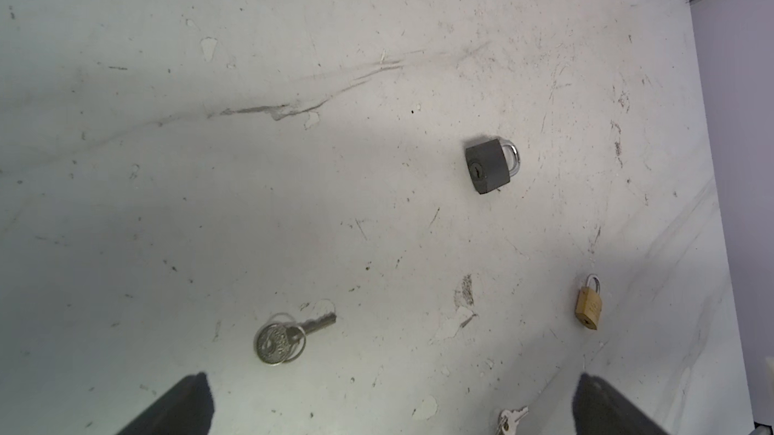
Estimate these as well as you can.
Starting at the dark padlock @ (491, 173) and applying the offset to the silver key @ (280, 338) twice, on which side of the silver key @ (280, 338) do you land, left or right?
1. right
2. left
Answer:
2
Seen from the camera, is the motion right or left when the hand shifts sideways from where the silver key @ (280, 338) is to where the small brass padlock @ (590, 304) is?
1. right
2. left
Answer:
1
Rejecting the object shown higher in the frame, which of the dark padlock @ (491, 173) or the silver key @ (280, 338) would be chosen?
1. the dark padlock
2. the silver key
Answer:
2
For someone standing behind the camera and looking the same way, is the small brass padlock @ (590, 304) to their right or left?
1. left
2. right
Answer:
2
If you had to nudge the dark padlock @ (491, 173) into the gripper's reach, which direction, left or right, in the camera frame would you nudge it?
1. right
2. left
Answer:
2
